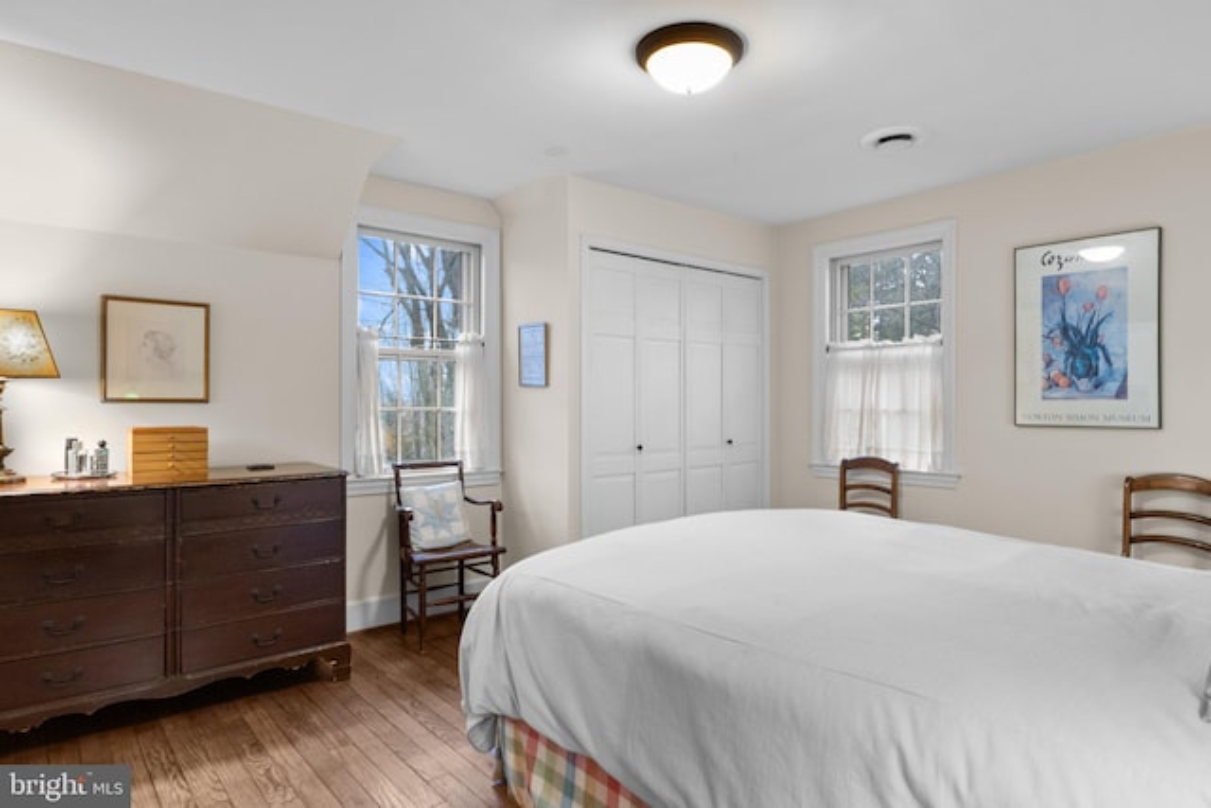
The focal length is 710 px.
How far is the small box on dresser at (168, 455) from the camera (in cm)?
292.8
